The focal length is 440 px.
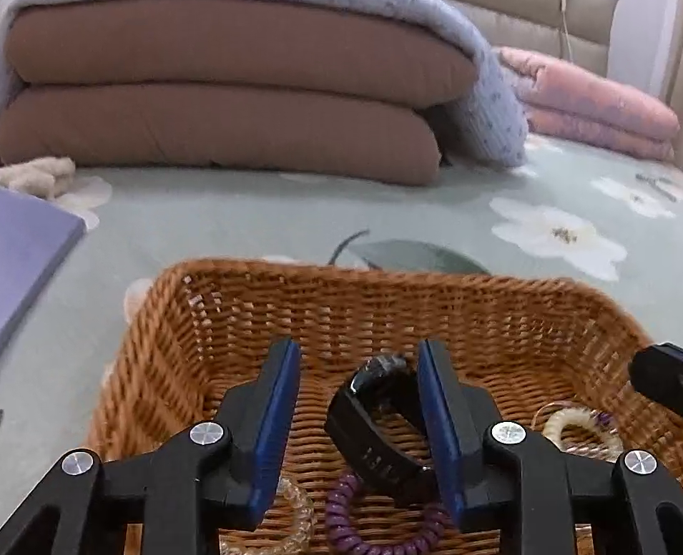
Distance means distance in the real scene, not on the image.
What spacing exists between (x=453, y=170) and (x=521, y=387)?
47.7 cm

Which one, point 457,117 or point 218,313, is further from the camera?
point 457,117

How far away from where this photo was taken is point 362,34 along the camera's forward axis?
483mm

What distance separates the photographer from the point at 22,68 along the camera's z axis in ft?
1.326

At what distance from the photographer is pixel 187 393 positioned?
0.209m

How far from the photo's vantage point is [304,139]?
51.6cm

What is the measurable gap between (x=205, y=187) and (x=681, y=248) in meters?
0.691

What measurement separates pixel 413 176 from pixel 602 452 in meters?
0.437

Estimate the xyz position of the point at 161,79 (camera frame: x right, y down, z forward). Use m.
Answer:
(-0.221, -0.233, 0.463)

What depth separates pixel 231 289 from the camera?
24.0 centimetres

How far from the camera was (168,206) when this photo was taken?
1.403 ft

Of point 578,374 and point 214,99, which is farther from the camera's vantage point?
point 214,99

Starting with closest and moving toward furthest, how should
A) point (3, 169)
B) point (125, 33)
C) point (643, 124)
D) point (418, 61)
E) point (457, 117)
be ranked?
1. point (3, 169)
2. point (125, 33)
3. point (418, 61)
4. point (457, 117)
5. point (643, 124)

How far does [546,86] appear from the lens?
102.7 cm

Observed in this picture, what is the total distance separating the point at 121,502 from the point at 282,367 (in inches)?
2.06

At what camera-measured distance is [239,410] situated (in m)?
0.092

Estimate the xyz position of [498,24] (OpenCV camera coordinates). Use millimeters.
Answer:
(598, -960, 1413)

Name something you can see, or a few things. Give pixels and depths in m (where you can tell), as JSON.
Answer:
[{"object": "cream coil ring", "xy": [573, 427]}, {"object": "pink quilt", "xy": [599, 101], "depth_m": 1.036}, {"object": "wicker basket", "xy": [372, 277], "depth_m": 0.252}, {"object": "clear coil ring", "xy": [277, 538]}, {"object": "black watch", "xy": [372, 430], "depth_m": 0.164}, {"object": "purple coil tie", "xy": [379, 538]}]
